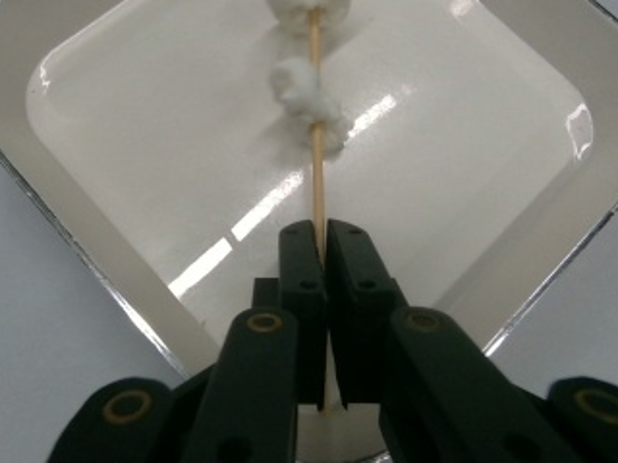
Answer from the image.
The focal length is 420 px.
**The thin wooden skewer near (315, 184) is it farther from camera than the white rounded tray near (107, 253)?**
Yes.

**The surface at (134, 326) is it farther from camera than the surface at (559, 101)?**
No.

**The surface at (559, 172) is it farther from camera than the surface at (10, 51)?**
Yes.

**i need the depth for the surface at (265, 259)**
11.4 cm.

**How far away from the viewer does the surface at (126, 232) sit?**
11.1 cm.

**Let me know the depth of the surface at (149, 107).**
12.0 cm.

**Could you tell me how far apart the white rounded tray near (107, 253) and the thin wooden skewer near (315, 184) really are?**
5.8 cm.

